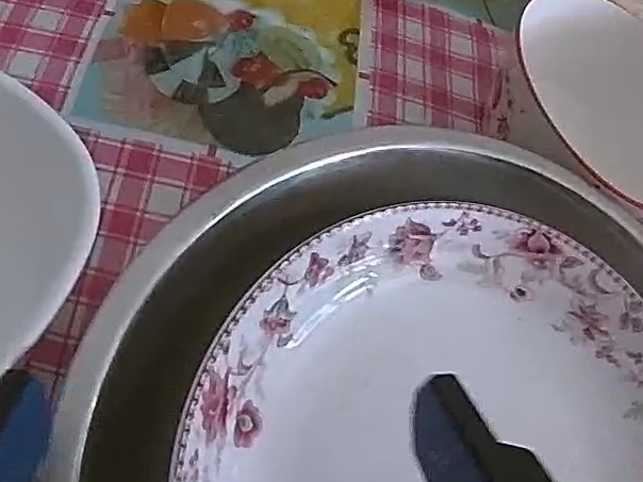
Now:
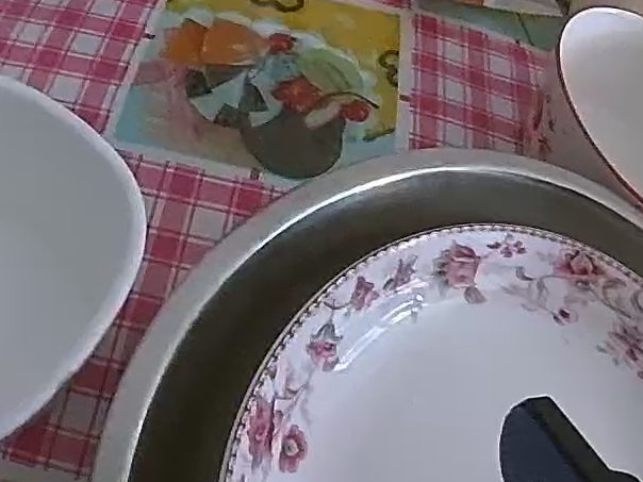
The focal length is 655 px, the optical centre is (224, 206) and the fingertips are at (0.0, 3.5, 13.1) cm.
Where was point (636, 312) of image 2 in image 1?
[593, 291]
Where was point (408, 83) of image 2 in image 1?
[367, 61]
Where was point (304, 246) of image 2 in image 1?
[259, 222]
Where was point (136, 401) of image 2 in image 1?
[90, 377]
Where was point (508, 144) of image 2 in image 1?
[467, 123]
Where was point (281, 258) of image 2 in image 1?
[235, 233]
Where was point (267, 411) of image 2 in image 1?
[221, 386]
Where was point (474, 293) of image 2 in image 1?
[429, 270]
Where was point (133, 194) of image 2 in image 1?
[88, 170]
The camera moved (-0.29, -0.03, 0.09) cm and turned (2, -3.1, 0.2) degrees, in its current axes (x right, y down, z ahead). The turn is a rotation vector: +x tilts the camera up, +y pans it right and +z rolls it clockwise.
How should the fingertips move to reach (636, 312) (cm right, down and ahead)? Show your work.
Same point in image 1: (593, 291)
Lens distortion: too large to triangulate
Depth by eye ≈ 18.9 cm
Right of the camera ≈ 14.0 cm
Down from the camera ≈ 3.6 cm
Offset = (right, down, depth) − fingertips = (14.0, 3.6, 18.9) − (0.0, 3.5, 13.1) = (14.0, 0.1, 5.8) cm
Between the fingers? no
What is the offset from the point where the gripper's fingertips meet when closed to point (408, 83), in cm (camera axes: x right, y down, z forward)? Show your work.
Same point in image 1: (367, 61)
Lens distortion: small
Corrected for the turn = (367, 61) rotated by (-2, 3.1, -0.2) degrees = (403, 82)
Parallax in x = 403 − 408 = -5 px, too small to triangulate
Depth by eye ≈ 29.1 cm
Right of the camera ≈ 8.5 cm
Down from the camera ≈ -5.7 cm
Offset = (right, down, depth) − fingertips = (8.5, -5.7, 29.1) − (0.0, 3.5, 13.1) = (8.5, -9.2, 16.0) cm
Between the fingers? no
